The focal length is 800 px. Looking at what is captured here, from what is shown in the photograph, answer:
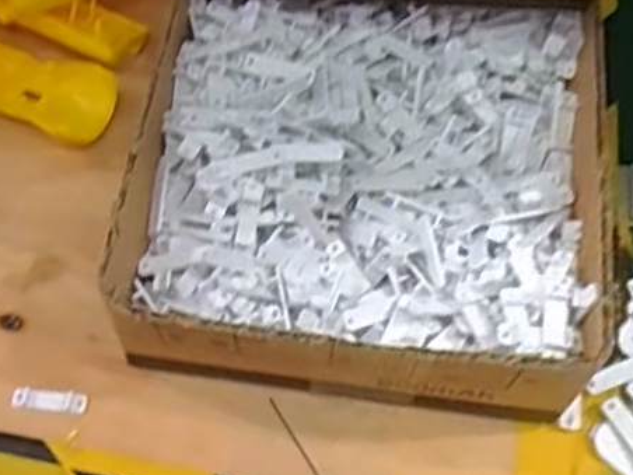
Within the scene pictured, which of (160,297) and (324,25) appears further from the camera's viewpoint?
(324,25)

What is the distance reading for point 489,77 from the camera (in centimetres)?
44.0

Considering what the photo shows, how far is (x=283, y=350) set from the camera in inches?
13.46

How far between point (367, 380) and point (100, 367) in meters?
0.14

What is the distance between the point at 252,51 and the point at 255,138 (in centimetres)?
5.1

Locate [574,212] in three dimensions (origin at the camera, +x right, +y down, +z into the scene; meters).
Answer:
(0.122, -0.012, 0.396)

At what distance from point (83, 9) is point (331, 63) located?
176mm

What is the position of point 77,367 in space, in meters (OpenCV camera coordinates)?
(-0.121, 0.066, 0.397)

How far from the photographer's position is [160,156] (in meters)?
0.40

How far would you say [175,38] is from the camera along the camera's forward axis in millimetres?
424

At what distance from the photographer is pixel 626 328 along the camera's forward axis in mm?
418

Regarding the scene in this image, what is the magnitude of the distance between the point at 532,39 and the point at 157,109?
204mm

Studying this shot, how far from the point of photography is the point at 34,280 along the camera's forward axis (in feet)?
1.39

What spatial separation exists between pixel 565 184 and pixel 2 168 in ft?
1.01

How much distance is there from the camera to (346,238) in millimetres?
407

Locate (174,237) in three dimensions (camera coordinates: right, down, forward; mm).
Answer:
(-71, 0, 391)

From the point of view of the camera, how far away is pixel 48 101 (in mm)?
472

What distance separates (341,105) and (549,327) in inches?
6.28

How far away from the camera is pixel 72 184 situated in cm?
44.9
